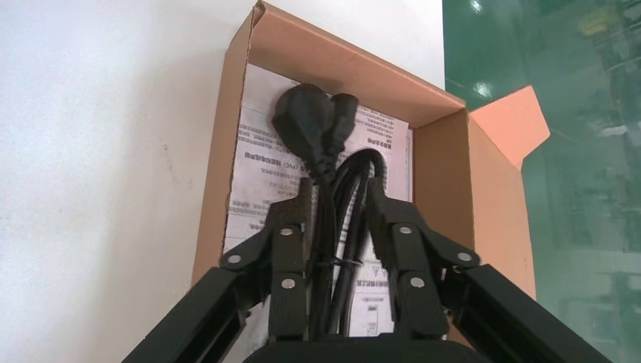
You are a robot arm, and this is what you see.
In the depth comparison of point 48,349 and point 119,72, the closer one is point 48,349.
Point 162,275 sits 0.18 meters from the camera.
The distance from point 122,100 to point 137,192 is 0.05 meters.
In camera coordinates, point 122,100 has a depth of 0.18 meters.
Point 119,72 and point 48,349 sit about 0.14 meters from each other.
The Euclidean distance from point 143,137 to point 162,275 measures 0.08 meters.
